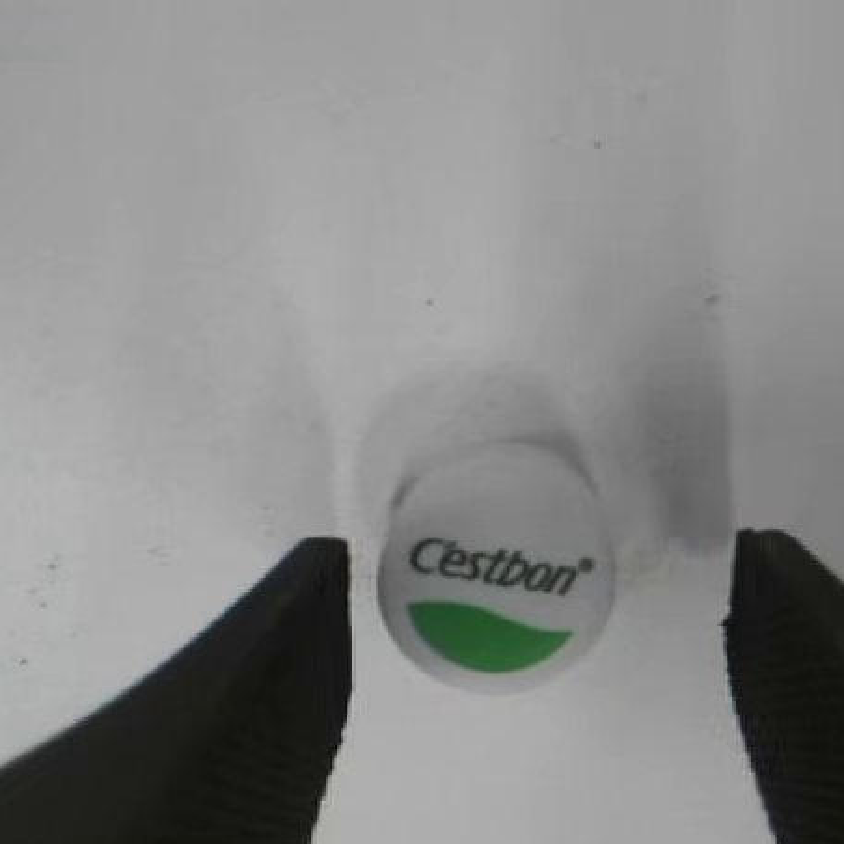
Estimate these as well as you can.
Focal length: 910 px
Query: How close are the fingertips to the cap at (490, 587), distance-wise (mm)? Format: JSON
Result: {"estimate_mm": 15}
